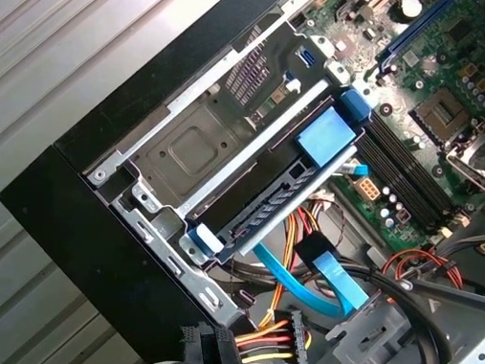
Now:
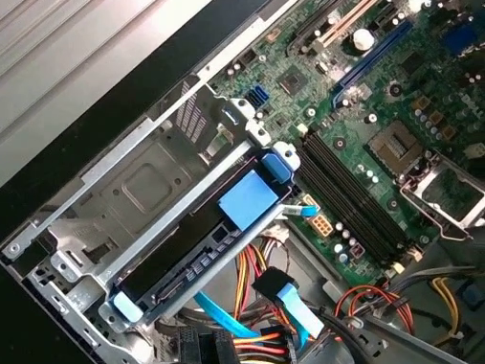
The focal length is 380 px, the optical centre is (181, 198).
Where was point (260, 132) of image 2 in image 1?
[339, 70]
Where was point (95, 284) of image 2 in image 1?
[174, 217]
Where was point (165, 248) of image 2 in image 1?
[242, 183]
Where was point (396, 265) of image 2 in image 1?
[444, 230]
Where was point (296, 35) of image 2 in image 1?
[345, 0]
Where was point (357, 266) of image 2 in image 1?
[402, 232]
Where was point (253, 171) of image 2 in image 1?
[331, 108]
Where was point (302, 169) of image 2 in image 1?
hidden
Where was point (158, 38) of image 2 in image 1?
[205, 4]
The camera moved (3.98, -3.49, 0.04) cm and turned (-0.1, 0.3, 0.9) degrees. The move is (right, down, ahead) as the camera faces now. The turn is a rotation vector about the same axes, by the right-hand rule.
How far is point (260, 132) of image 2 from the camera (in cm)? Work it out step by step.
Same point in image 1: (339, 70)
Lens distortion: small
With the camera's turn undone = (339, 70) rotated by (0.1, -0.3, -0.9) degrees = (335, 67)
Shift in x = 335 - 260 = 75 px
Pixels from centre = 335 - 181 = 154 px
Depth = (focal length · move right - pixels from centre · move ahead) / shift = (380 · 3.98 - 154 · 0.04) / 75 = (1512.4 - 6.16) / 75 = 1506.24 / 75 = 20.1 cm
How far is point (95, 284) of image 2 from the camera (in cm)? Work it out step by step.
Same point in image 1: (174, 217)
Lens distortion: small
With the camera's turn undone = (174, 217) rotated by (0.1, -0.3, -0.9) degrees = (172, 216)
Shift in x = 172 - 95 = 77 px
Pixels from centre = 172 - 181 = -9 px
Depth = (focal length · move right - pixels from centre · move ahead) / shift = (380 · 3.98 - (-9) · 0.04) / 77 = (1512.4 - (-0.36)) / 77 = 1512.76 / 77 = 19.6 cm
